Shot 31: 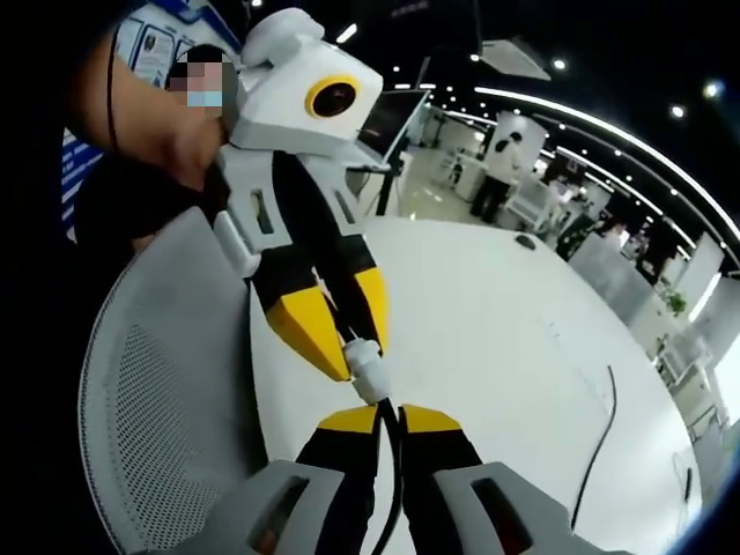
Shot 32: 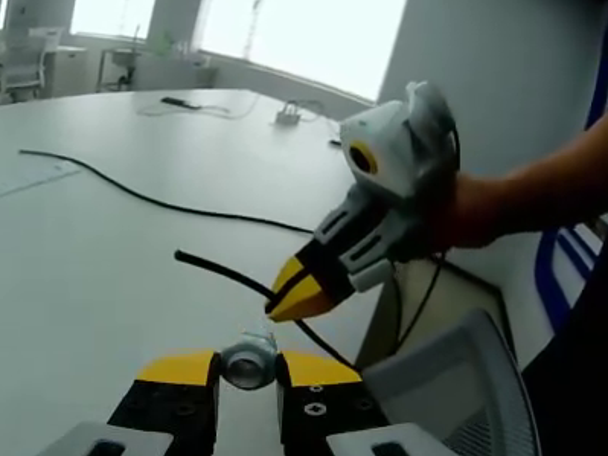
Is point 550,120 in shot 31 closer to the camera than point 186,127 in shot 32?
Nope.
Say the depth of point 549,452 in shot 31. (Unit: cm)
~23.7 cm.
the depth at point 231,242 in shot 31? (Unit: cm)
~8.6 cm.
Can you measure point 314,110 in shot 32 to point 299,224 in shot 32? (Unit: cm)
~208.9 cm.
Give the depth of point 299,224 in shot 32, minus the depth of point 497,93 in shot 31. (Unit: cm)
-271.3 cm.
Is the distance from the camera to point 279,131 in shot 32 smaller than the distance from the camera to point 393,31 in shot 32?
Yep.
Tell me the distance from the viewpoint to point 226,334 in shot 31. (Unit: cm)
~27.7 cm.
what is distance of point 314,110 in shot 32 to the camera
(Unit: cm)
~248.8 cm.
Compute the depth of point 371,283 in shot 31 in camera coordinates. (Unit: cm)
~13.3 cm.
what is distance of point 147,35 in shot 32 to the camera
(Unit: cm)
~275.2 cm.
